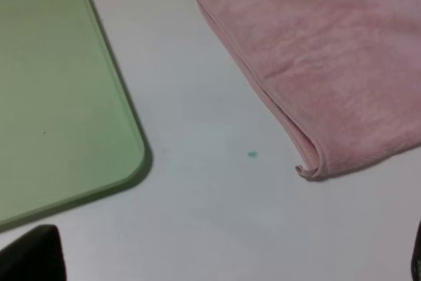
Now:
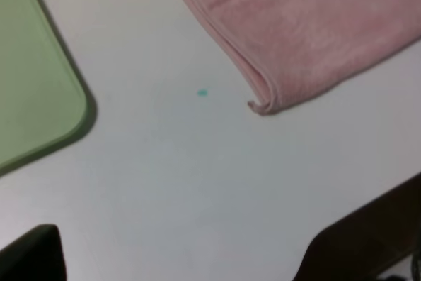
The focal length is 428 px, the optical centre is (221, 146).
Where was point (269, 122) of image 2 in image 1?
[316, 188]
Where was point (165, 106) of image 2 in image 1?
[215, 163]
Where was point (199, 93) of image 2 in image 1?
[249, 153]
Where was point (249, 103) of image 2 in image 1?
[297, 167]
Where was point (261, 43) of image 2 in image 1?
[312, 112]
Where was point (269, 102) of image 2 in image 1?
[317, 168]
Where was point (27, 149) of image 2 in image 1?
[83, 191]
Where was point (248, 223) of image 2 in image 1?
out of view
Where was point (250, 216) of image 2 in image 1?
out of view
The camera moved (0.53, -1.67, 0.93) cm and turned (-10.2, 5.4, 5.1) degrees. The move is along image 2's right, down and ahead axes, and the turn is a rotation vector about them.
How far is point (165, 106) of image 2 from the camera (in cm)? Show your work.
Match in image 1: (215, 163)
Lens distortion: small
Corrected for the turn = (215, 163) rotated by (10.2, -5.4, -5.1) degrees = (172, 89)
Parallax in y = 89 - 106 = -17 px
Pixels from centre = 89 - 146 = -57 px
Depth = (focal length × move down - pixels from centre × move ahead) / parallax = (428 × (-1.67) - (-57) × 0.93) / (-17) = (-714.76 - (-53.01)) / (-17) = -661.75 / (-17) = 38.9 cm
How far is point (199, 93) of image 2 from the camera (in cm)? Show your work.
Match in image 1: (249, 153)
Lens distortion: small
Corrected for the turn = (249, 153) rotated by (10.2, -5.4, -5.1) degrees = (206, 76)
Parallax in y = 76 - 93 = -17 px
Pixels from centre = 76 - 146 = -70 px
Depth = (focal length × move down - pixels from centre × move ahead) / parallax = (428 × (-1.67) - (-70) × 0.93) / (-17) = (-714.76 - (-65.1)) / (-17) = -649.66 / (-17) = 38.2 cm
